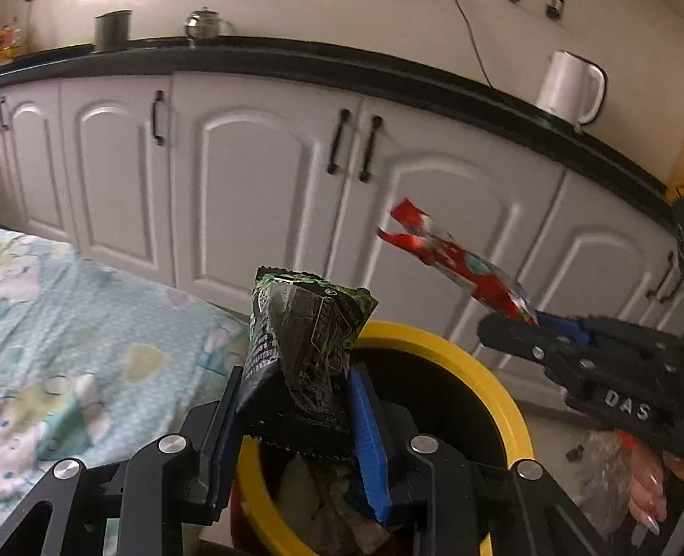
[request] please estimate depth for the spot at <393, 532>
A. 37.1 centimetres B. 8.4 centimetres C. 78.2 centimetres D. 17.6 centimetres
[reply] A. 37.1 centimetres
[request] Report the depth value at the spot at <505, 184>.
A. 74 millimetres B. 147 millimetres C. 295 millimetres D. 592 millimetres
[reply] D. 592 millimetres
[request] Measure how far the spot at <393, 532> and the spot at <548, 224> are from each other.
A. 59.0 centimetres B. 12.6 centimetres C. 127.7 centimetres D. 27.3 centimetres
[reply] A. 59.0 centimetres
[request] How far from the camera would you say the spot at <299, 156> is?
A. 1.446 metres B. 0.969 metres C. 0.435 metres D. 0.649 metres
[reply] D. 0.649 metres
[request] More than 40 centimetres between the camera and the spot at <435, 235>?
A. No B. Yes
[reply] A. No
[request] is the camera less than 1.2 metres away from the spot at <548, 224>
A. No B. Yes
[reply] B. Yes
